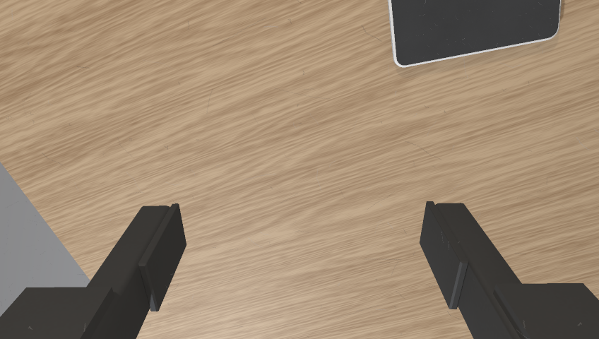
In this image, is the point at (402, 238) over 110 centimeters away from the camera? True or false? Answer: False
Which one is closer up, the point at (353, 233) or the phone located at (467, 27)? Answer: The phone located at (467, 27)
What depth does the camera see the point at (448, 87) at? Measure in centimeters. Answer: 35.1 centimeters
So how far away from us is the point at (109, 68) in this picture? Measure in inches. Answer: 14.1 inches
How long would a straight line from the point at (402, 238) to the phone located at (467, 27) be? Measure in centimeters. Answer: 22.7 centimeters
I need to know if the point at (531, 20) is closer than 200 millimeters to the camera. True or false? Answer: False
